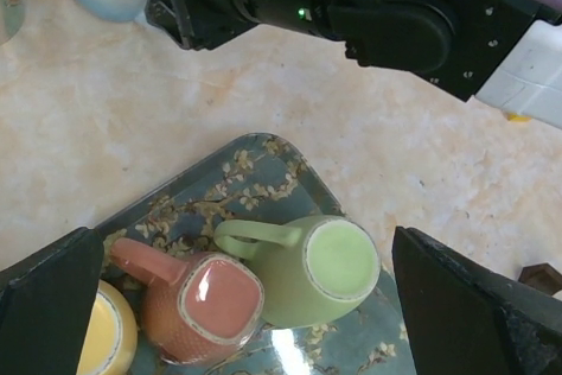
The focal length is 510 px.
Input: Would pushing the mug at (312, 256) away from the small brown block at (549, 275) send it rightward in this image?
Output: no
Input: If someone meant to list the small brown block at (549, 275) and the mug from right to left but mistakenly went left to right, which would they name first, the small brown block at (549, 275) or the mug?
Output: the mug
